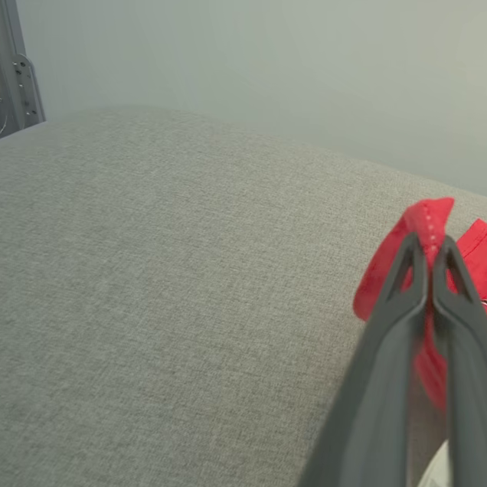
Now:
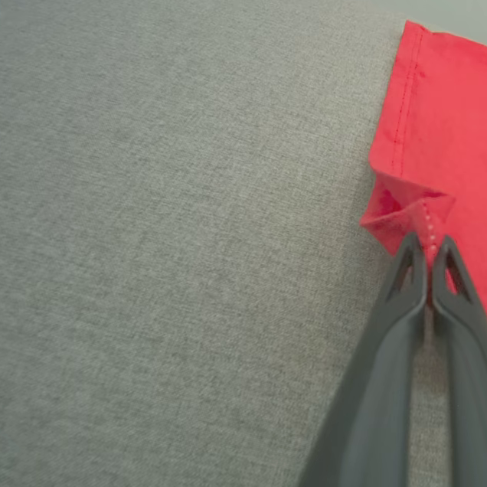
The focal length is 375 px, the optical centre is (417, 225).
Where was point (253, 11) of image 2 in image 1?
[196, 199]
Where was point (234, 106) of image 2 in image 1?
[152, 346]
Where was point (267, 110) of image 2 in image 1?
[189, 345]
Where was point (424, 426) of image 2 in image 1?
out of view
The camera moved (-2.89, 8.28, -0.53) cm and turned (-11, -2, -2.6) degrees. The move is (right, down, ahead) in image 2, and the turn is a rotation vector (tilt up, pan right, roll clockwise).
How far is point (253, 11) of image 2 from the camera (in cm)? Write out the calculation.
In image 1: (196, 199)
Lens distortion: small
Without the rotation = (196, 199) rotated by (11, 2, 2.6) degrees = (209, 116)
Disparity in y = 116 − 11 = 105 px
Pixels from centre = 116 − 225 = -109 px
Depth = (focal length × move down − pixels from centre × move ahead) / disparity = (375 × 8.28 − (-109) × (-0.53)) / 105 = (3105 − 57.77) / 105 = 3047.23 / 105 = 29.0 cm
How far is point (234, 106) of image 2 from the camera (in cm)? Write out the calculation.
In image 1: (152, 346)
Lens distortion: too large to triangulate
Depth by eye ≈ 20.1 cm
